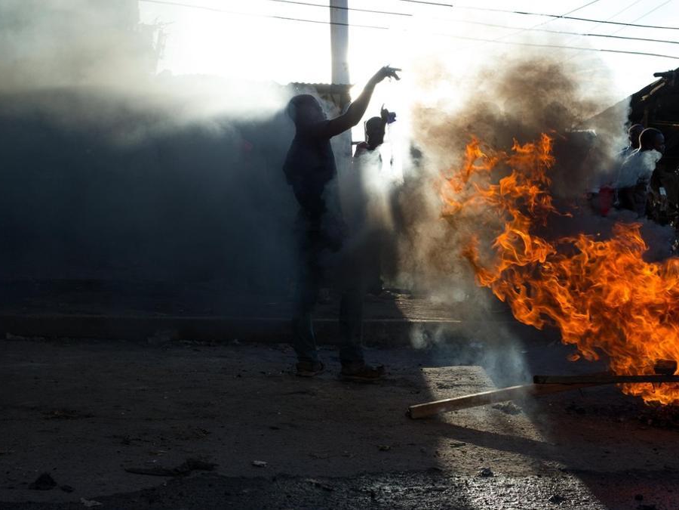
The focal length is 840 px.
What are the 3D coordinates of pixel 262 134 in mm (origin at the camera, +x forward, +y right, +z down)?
(11697, -1071, -1677)

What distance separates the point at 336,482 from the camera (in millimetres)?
3292

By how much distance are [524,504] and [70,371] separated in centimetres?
328

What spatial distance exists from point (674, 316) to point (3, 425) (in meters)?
3.37

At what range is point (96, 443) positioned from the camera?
366 cm

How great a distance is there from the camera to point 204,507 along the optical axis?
2.94 m

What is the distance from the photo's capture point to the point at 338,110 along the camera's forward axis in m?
12.4

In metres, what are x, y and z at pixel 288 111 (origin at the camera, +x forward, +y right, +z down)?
(5.61, -0.34, -0.96)

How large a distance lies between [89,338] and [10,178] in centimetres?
737

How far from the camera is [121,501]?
2.95 meters

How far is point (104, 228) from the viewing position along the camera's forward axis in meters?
13.5

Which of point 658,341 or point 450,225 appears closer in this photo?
point 658,341

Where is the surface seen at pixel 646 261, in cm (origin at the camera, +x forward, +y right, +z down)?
(472, 171, 3)

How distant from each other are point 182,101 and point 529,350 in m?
8.15

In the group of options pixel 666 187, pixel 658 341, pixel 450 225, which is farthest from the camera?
pixel 666 187

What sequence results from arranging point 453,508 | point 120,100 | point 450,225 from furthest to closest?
point 120,100 → point 450,225 → point 453,508

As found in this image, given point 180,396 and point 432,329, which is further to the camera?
point 432,329

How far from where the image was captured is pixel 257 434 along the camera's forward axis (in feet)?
12.9

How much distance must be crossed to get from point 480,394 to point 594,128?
3081 millimetres

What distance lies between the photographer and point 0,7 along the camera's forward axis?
12654mm

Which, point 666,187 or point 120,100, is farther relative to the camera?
point 120,100

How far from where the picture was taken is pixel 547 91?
236 inches

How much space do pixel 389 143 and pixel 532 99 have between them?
3.51 ft
